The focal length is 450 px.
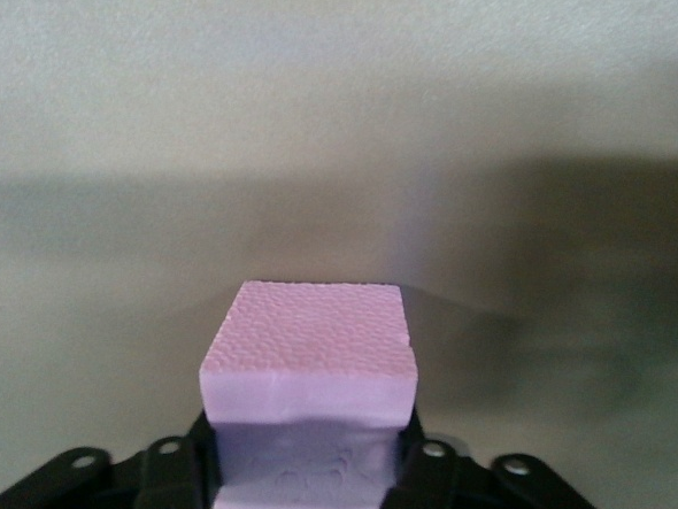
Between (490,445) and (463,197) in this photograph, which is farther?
(490,445)

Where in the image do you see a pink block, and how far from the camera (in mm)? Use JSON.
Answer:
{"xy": [308, 354], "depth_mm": 126}

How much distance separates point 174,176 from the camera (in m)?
0.159

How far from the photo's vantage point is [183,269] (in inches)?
6.71

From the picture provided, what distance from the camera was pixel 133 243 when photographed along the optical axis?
0.549ft

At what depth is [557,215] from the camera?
0.162m

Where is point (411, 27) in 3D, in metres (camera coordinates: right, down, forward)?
(0.024, -0.073, 0.143)

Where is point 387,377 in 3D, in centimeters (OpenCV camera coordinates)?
(1.3, 3.3, 11.8)

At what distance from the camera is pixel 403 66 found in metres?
0.147

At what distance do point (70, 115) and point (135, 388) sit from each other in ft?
0.359

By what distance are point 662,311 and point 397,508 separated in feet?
0.484

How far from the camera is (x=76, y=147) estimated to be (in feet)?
0.514

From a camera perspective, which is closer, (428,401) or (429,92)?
(429,92)

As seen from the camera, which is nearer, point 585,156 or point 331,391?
point 331,391

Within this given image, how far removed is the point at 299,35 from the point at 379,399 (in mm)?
116

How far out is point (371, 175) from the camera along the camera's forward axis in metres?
0.159

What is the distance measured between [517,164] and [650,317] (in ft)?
0.279

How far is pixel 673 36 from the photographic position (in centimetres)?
14.2
